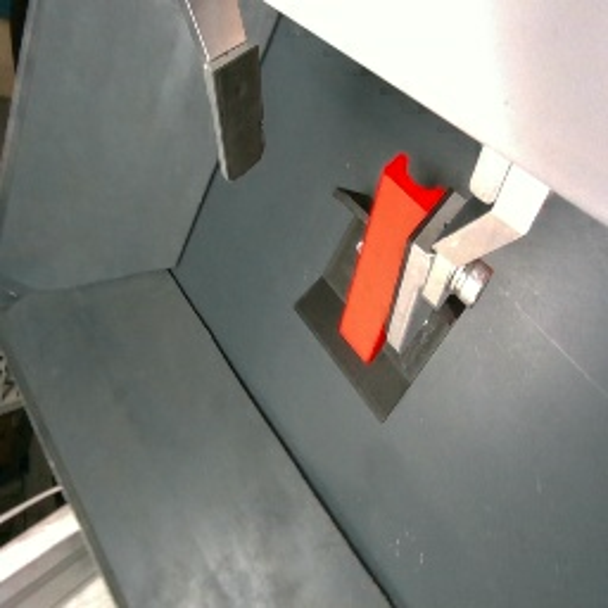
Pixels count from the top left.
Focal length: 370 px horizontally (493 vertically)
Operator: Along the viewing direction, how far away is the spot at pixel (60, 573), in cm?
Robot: 41.0 centimetres.
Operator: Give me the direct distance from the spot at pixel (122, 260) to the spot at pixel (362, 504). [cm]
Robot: 37.2 centimetres.
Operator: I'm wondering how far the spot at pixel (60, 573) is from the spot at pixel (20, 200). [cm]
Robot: 32.8 centimetres.
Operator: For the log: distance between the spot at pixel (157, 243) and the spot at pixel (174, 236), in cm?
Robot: 2.3 centimetres.
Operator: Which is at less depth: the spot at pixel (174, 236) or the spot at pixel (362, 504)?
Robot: The spot at pixel (362, 504).
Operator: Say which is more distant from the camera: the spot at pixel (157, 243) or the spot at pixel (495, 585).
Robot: The spot at pixel (157, 243).
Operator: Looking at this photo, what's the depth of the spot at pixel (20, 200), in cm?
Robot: 44.2 centimetres.
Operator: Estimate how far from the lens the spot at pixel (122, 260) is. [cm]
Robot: 48.3 centimetres.
